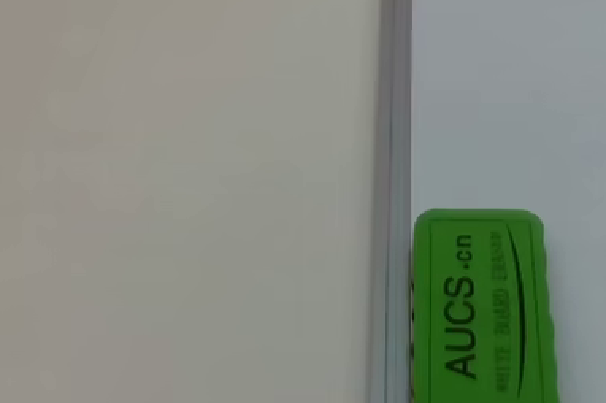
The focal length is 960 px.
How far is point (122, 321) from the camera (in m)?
0.428
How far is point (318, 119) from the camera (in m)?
0.493
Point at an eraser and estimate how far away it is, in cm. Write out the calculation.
Pixel: (484, 327)
Opposite edges: (413, 329), (552, 329)
Apparent span = 552 − 413 = 139 px
True span ≈ 5.7 cm
Distance = focal length × true span / apparent span = 960 × 5.7 / 139 = 39.4 cm
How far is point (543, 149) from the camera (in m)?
0.481
